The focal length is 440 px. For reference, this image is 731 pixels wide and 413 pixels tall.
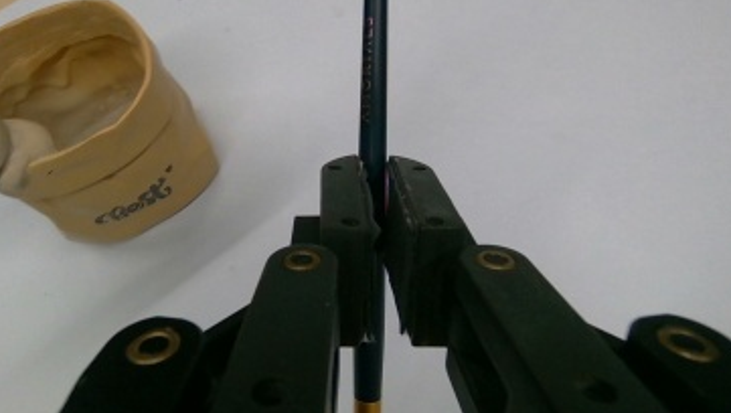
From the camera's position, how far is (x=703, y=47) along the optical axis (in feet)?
0.769

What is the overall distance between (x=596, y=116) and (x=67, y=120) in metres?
0.255

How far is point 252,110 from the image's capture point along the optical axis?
22.5 centimetres

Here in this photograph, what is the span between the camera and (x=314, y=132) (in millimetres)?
221

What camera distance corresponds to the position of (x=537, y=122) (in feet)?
0.726

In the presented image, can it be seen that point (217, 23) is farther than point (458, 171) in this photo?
Yes

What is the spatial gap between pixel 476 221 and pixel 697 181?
105mm

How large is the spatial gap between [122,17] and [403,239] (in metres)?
0.141

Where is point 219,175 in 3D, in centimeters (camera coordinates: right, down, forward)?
(-7.2, -1.6, 21.4)

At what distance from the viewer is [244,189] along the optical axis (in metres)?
0.211

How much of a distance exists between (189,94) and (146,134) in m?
0.085

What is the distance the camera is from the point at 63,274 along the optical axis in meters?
0.198

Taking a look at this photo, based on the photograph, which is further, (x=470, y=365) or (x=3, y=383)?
(x=3, y=383)

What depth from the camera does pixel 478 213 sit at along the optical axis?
8.11 inches

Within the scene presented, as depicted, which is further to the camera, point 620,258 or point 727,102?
point 727,102

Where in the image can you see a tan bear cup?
(92, 134)

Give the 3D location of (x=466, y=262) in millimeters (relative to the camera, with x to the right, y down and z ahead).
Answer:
(17, 9, 74)

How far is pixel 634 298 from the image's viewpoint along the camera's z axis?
0.193 m
